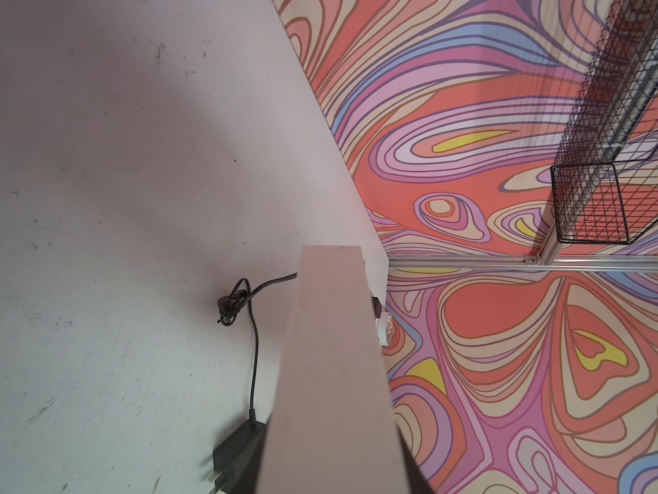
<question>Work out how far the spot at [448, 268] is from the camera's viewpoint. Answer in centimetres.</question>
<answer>92.7 centimetres</answer>
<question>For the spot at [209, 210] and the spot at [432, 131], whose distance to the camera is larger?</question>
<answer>The spot at [432, 131]</answer>
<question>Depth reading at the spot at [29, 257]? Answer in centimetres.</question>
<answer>15.2 centimetres</answer>
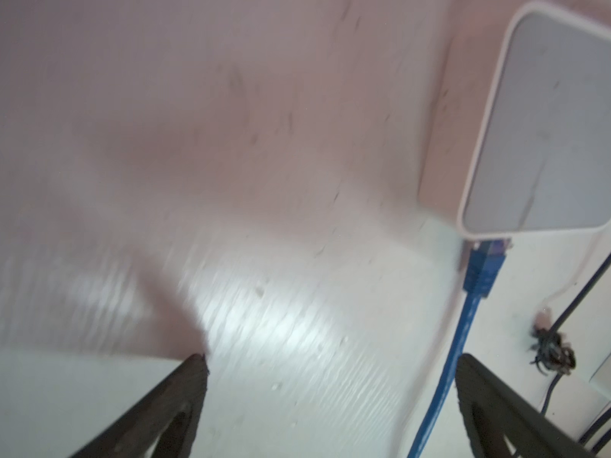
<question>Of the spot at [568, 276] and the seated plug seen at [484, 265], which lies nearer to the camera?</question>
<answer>The seated plug seen at [484, 265]</answer>
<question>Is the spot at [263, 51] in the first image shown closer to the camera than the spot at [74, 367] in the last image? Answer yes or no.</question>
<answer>No</answer>
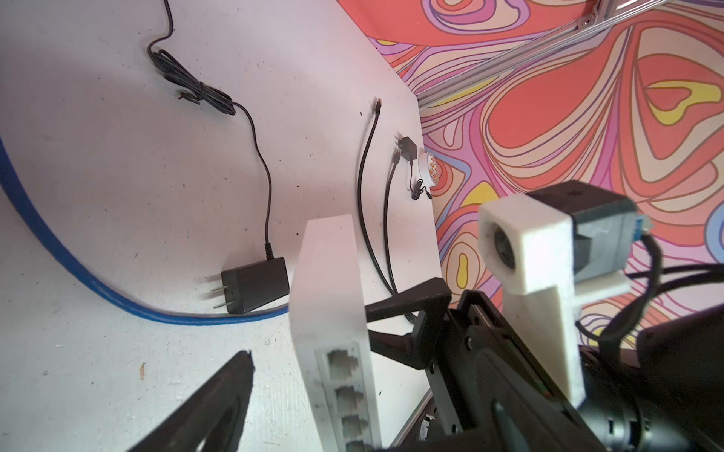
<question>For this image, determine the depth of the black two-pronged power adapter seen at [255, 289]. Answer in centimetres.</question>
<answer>21.6 centimetres</answer>
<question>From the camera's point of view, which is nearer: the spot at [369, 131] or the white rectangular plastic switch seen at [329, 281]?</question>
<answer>The white rectangular plastic switch seen at [329, 281]</answer>
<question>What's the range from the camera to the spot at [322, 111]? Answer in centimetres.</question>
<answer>37.1 centimetres</answer>
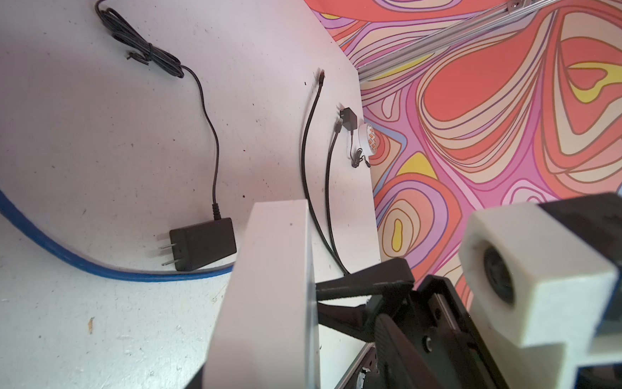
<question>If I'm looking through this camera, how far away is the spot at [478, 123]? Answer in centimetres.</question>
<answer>64.4 centimetres</answer>
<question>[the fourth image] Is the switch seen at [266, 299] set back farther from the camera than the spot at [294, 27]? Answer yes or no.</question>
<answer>No</answer>
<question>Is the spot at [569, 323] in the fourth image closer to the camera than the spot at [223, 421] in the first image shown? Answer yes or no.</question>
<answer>Yes</answer>
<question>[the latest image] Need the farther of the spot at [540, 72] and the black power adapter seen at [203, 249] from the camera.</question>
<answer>The spot at [540, 72]</answer>
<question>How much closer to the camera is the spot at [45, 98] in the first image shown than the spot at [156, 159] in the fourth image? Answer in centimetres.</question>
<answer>5.4 centimetres</answer>
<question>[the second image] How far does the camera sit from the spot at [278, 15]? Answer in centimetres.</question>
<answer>7.0 centimetres</answer>
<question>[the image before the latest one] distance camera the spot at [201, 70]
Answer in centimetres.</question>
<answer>23.1 centimetres</answer>
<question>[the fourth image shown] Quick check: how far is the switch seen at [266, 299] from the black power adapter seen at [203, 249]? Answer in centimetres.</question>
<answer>17.2 centimetres</answer>
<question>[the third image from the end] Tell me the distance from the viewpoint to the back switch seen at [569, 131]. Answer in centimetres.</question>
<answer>8.9 centimetres</answer>
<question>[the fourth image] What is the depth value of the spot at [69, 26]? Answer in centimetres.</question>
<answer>17.3 centimetres</answer>
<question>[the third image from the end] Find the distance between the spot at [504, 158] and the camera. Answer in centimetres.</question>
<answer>8.4 centimetres</answer>
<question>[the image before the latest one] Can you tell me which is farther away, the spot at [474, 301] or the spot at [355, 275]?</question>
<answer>The spot at [474, 301]</answer>
